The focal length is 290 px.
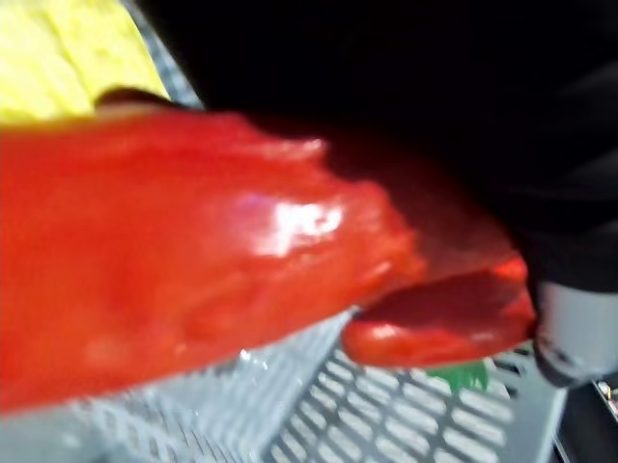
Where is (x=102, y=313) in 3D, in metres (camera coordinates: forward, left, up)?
(0.051, 0.037, -0.013)

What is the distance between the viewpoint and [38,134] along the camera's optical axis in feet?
0.170

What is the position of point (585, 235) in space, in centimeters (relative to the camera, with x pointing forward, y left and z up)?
(5.3, -4.9, 0.1)

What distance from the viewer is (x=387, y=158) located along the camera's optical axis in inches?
2.57

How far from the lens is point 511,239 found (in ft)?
0.231

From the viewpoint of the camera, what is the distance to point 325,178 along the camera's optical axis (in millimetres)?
62

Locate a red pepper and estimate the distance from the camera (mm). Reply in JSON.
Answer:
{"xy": [212, 251], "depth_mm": 55}

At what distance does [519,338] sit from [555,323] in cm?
1.4

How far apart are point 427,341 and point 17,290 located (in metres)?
0.088

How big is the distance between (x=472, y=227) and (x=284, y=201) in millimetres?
44

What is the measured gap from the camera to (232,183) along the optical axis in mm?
58

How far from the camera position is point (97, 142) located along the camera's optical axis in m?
0.053

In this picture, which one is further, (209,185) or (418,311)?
(418,311)

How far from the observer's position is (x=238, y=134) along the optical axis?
6.0 centimetres

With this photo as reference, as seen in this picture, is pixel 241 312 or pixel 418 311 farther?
pixel 418 311

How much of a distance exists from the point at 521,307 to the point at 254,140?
3.21 inches

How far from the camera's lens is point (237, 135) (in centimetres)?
6.0
